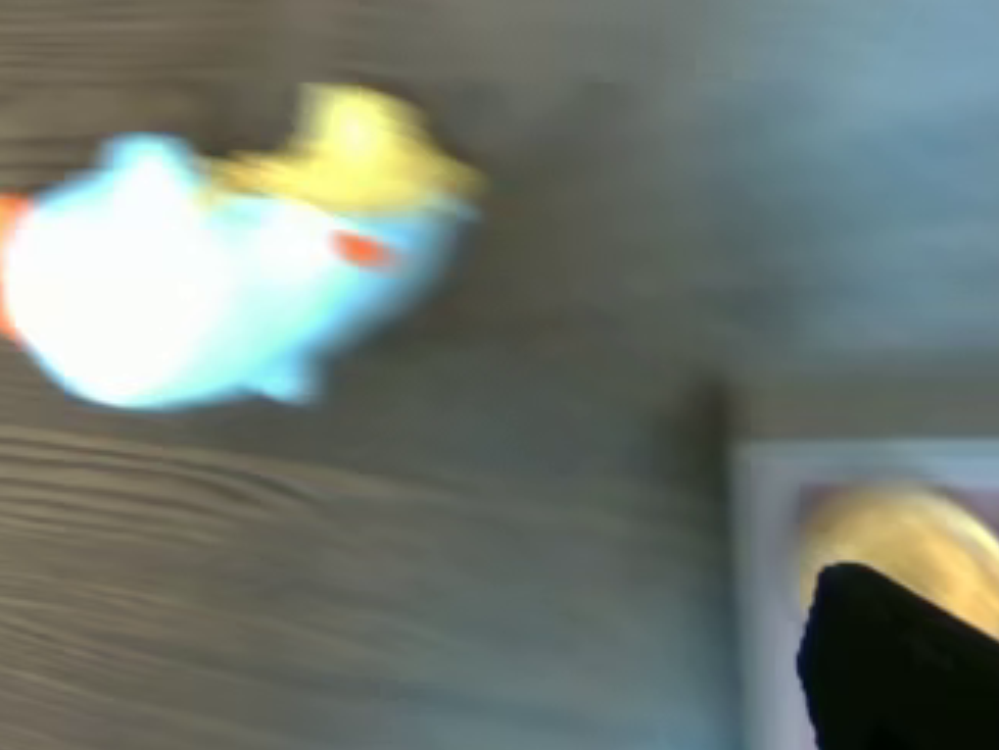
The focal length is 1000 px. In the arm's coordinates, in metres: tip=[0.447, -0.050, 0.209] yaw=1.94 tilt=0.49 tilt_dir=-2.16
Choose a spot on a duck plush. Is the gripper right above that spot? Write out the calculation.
Duck plush: at (185, 273)
Spot straight below the gripper: (567, 317)
Error right in the image ≈ -0.098 m
Error up in the image ≈ 0.014 m
Image right, in the arm's axes = (cos(yaw), sin(yaw)) = (cos(1.94), sin(1.94)) = (-0.361, 0.933)
Image up, in the arm's axes = (-sin(yaw), cos(yaw)) = (-0.933, -0.361)
Move = error right · image right + error up · image up = -0.098 · (-0.361, 0.933) + 0.014 · (-0.933, -0.361) = (0.022, -0.096) m
Goal = tip + move = (0.447, -0.050) + (0.022, -0.096) = (0.469, -0.146) m
Length of the move = √(0.022² + (-0.096)²) = 0.098 m
Lined up (within 0.02 m)? 0.098 ≥ 0.02, so no
